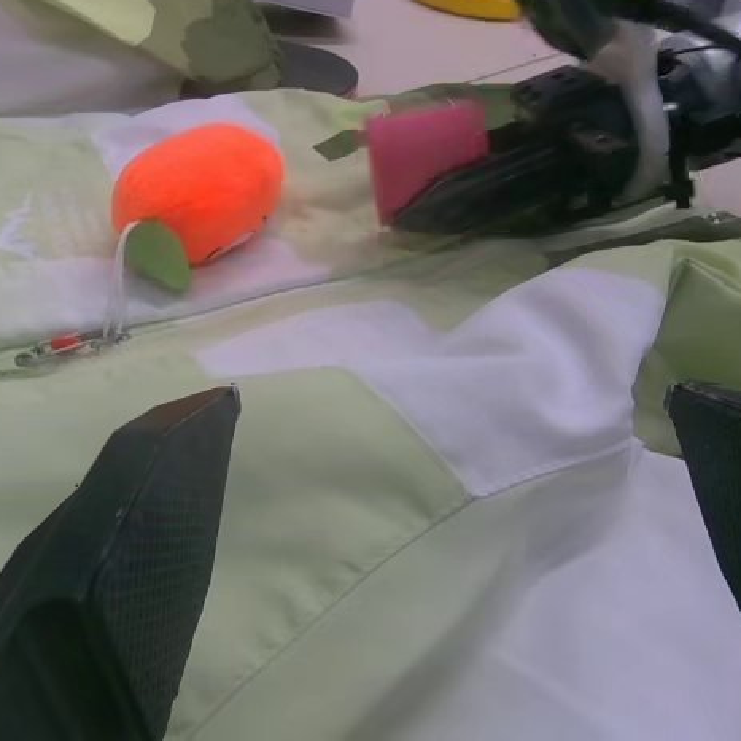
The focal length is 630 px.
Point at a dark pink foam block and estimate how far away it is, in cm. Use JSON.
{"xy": [417, 145], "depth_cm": 25.2}
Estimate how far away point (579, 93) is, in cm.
24.5
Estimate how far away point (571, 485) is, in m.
0.16
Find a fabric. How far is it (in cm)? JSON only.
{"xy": [449, 395], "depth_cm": 15.9}
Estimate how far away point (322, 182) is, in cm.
31.2
